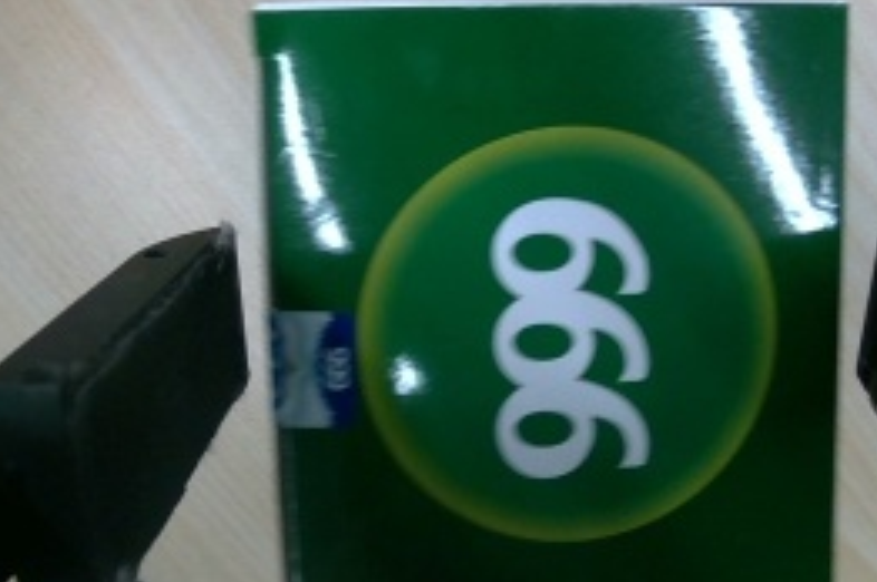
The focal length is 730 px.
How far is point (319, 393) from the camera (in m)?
0.09
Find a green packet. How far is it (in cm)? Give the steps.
Position in the image: (557, 182)
Endpoints: (272, 307), (835, 307)
Size in pixels = 835 − 272 = 563 px
Physical size ≈ 7.2 cm
Depth = focal length × physical size / size in pixels = 730 × 7.2 / 563 = 9.3 cm
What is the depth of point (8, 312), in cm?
16.4
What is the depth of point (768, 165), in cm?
9.3
